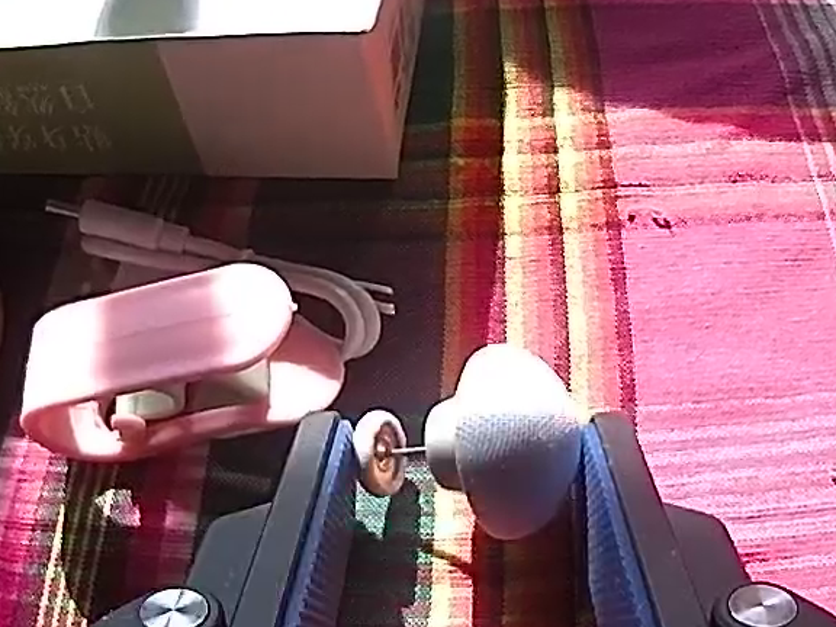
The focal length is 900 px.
Prompt: Measure the width of the rounded white knob near (507, 440) from the image.
Response: 2.0 centimetres.

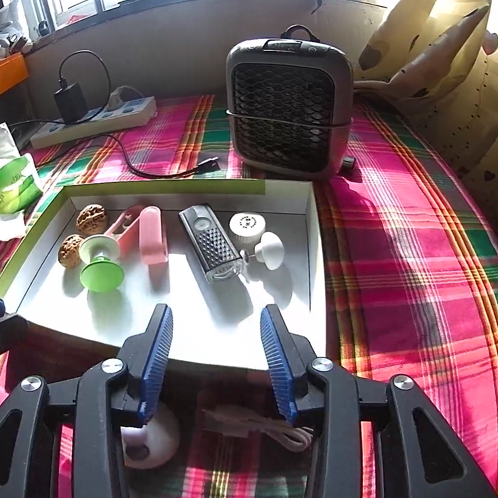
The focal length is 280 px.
Prompt: Measure the width of the white knob near (268, 247) from the image.
Response: 2.1 centimetres.

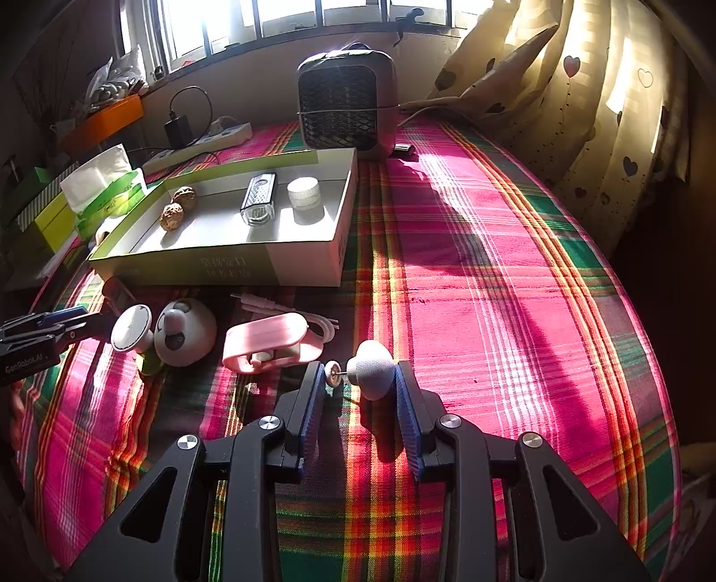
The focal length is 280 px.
Prompt: Measure the width of the pink holder near (268, 342) from the image.
a: 11.4 centimetres b: 6.9 centimetres c: 2.6 centimetres d: 4.2 centimetres
Response: c: 2.6 centimetres

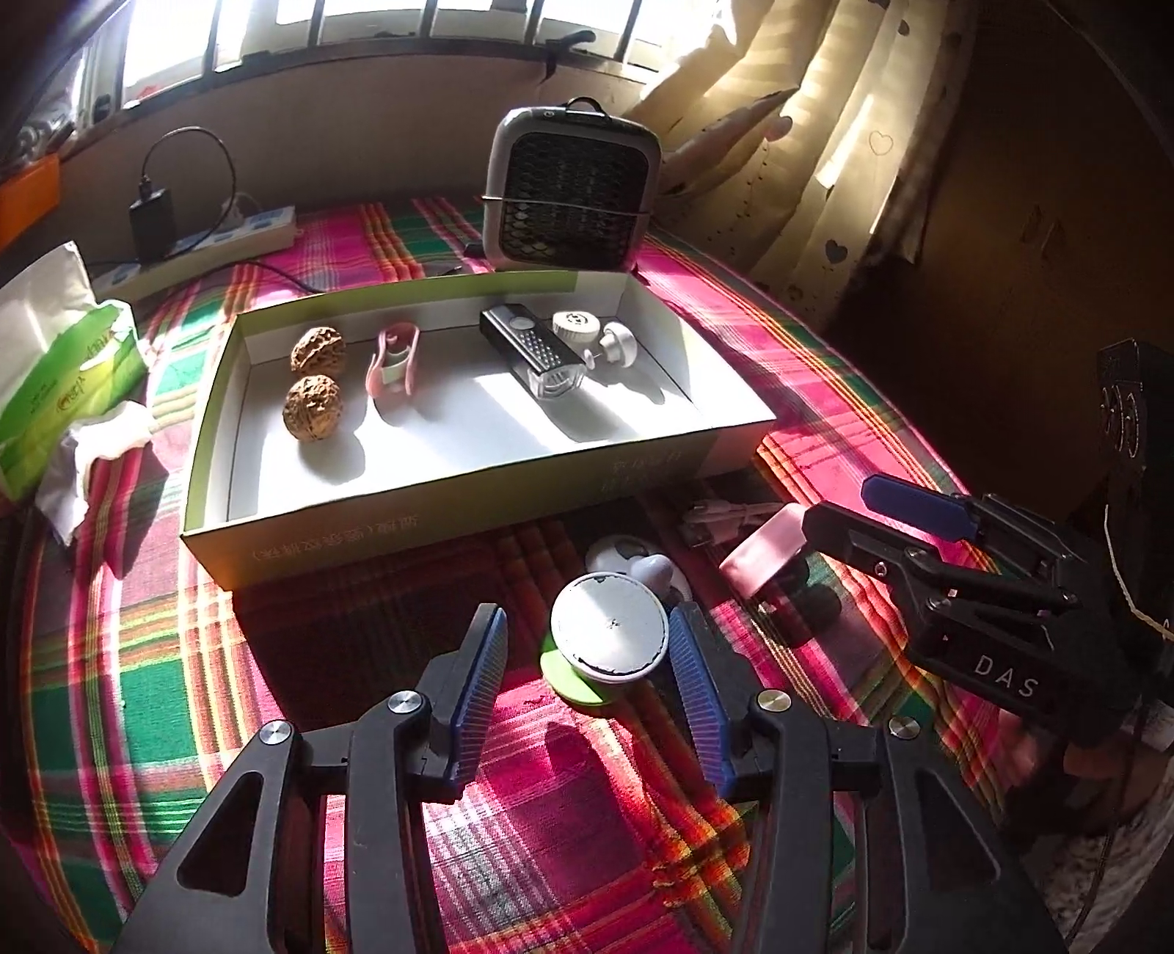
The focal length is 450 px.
Prompt: Measure the width of the round white-lidded container near (610, 635) from the image.
a: 3.4 centimetres b: 1.9 centimetres
Response: a: 3.4 centimetres

